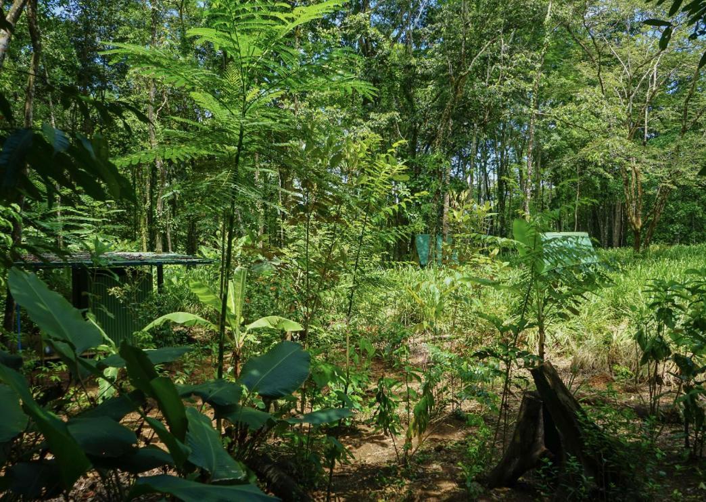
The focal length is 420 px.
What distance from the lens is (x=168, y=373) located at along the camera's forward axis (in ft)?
10.8

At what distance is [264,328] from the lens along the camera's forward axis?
3.80 meters

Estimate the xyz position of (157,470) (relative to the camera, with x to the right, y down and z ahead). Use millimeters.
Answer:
(-1160, 1300, 2508)

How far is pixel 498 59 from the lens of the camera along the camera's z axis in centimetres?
1388

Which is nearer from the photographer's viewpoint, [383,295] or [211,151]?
[211,151]

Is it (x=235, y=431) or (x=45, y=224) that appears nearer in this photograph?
(x=235, y=431)

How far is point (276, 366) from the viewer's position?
4.98 feet

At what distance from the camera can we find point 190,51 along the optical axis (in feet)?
28.3

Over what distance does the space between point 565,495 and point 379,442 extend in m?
1.40

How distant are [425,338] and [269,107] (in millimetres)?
3795

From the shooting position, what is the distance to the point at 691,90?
12.4 metres

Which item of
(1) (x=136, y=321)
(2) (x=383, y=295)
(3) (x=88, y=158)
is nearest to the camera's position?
(3) (x=88, y=158)

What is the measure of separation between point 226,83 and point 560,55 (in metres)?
19.3

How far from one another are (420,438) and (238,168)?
1947mm

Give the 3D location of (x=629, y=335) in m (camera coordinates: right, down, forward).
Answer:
(3.14, 0.96, 4.82)

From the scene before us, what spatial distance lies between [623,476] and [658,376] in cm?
103

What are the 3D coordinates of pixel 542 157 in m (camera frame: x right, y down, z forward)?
(11.29, -5.56, 25.30)

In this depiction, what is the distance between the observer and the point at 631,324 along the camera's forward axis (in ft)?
15.9

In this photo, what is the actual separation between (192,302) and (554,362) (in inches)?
233

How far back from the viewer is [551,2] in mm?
12055

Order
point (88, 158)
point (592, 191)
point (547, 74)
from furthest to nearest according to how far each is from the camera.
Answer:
1. point (592, 191)
2. point (547, 74)
3. point (88, 158)

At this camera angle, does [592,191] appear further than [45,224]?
Yes

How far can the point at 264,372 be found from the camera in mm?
1454
